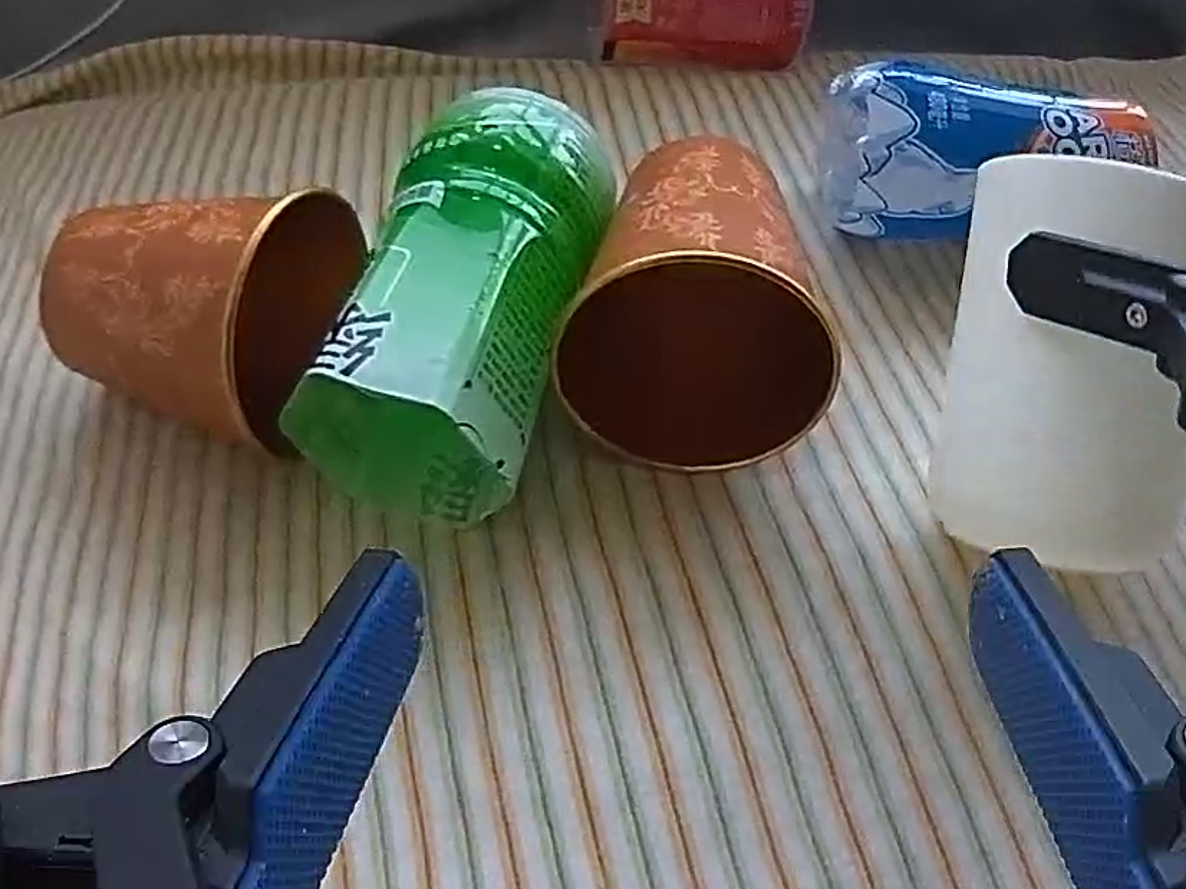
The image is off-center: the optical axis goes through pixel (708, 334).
<question>Estimate where the green bottle is relative to the camera in 3D, returning x, y, z in cm with axes x right, y down, z forward.</question>
<answer>-6.1, 1.6, 18.3</answer>
<question>What translation vector, in cm, points from the camera to the orange patterned paper cup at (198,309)? Axes: x right, y down, z forward.</question>
<answer>-11.8, -0.5, 18.5</answer>
